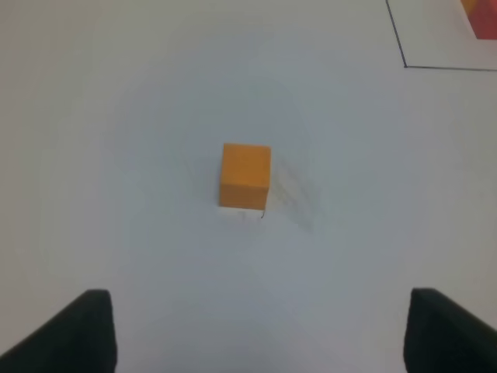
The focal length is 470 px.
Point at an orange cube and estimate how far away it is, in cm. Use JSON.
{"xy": [245, 172], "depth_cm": 36.0}
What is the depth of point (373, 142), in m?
0.442
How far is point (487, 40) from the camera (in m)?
0.524
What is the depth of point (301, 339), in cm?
34.5
